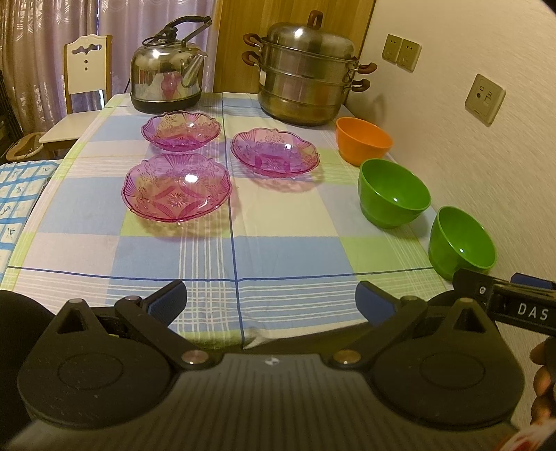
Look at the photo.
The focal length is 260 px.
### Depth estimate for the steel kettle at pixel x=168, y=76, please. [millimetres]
574 millimeters.

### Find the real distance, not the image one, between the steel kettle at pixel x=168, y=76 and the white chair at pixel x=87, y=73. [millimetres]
1220 millimeters.

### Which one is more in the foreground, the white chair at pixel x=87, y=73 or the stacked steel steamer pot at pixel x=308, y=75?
The stacked steel steamer pot.

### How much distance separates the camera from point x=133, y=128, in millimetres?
568 millimeters.

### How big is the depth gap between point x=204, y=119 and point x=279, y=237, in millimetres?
182 millimeters.

